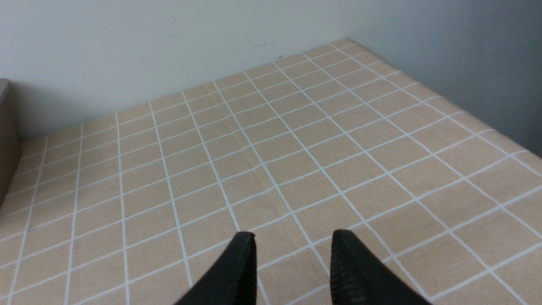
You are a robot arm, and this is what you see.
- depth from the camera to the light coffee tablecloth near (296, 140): 41.7 cm
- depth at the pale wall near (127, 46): 51.6 cm
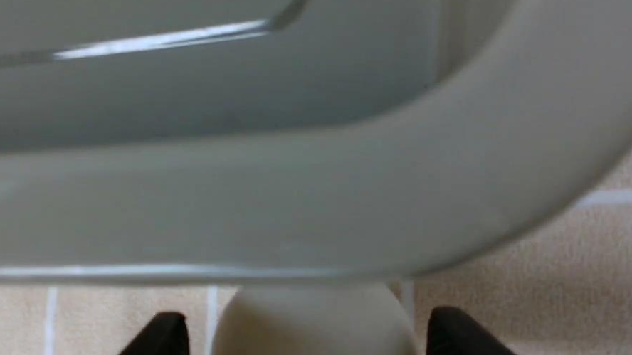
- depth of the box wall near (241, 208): 5.9 cm
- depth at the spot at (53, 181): 6.5 cm
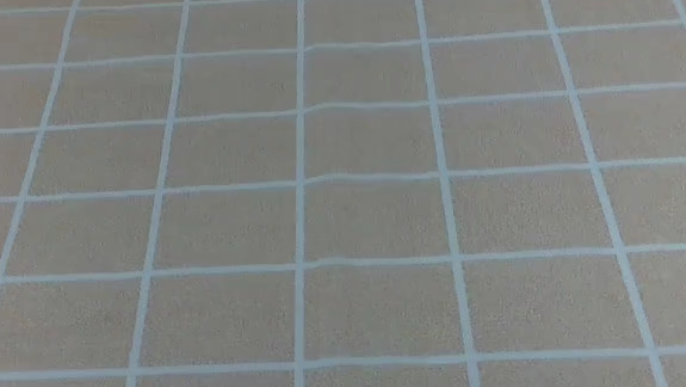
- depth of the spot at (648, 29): 41.5 cm
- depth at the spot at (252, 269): 33.0 cm
